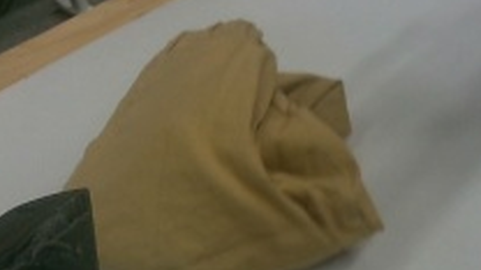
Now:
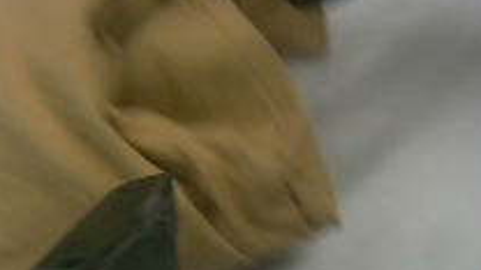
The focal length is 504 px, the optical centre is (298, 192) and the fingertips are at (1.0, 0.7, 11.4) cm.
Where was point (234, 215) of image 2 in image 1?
[332, 225]
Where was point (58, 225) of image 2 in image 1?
[236, 237]
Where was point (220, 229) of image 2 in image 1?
[325, 233]
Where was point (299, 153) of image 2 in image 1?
[360, 190]
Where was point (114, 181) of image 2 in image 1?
[272, 210]
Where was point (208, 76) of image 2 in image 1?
[303, 151]
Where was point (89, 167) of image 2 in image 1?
[257, 203]
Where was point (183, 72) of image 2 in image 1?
[289, 150]
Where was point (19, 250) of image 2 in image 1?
[213, 253]
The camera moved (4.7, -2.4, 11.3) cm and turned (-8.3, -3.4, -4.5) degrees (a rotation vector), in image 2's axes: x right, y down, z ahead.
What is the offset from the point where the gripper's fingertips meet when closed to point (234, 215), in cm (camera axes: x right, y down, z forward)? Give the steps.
In image 1: (332, 225)
Lens distortion: small
Corrected for the turn = (332, 225) rotated by (8.3, 3.4, 4.5) degrees = (362, 156)
Parallax in x = 362 - 234 = 128 px
Pixels from centre = 362 - 298 = 64 px
Depth = (focal length * move right - pixels from centre * move ahead) / parallax = (504 * 4.7 - 64 * 11.3) / 128 = (2368.8 - 723.2) / 128 = 1645.6 / 128 = 12.9 cm
Right of the camera = (x - centre x) * depth / focal length = (234 - 298) * 12.9 / 504 = -1.6 cm
Down from the camera = (y - centre y) * depth / focal length = (215 - 192) * 12.9 / 504 = 0.6 cm
Offset = (right, down, depth) - fingertips = (-1.6, 0.6, 12.9) - (1.0, 0.7, 11.4) = (-2.6, -0.1, 1.5) cm
Between the fingers? no
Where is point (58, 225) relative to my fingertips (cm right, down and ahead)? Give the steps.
In image 1: (236, 237)
Lens distortion: small
Corrected for the turn = (236, 237) rotated by (8.3, 3.4, 4.5) degrees = (266, 160)
Parallax in x = 266 - 58 = 208 px
Pixels from centre = 266 - 298 = -32 px
Depth = (focal length * move right - pixels from centre * move ahead) / parallax = (504 * 4.7 - (-32) * 11.3) / 208 = (2368.8 - (-361.6)) / 208 = 2730.4 / 208 = 13.1 cm
Right of the camera = (x - centre x) * depth / focal length = (58 - 298) * 13.1 / 504 = -6.2 cm
Down from the camera = (y - centre y) * depth / focal length = (225 - 192) * 13.1 / 504 = 0.9 cm
Offset = (right, down, depth) - fingertips = (-6.2, 0.9, 13.1) - (1.0, 0.7, 11.4) = (-7.2, 0.2, 1.7) cm
Between the fingers? no
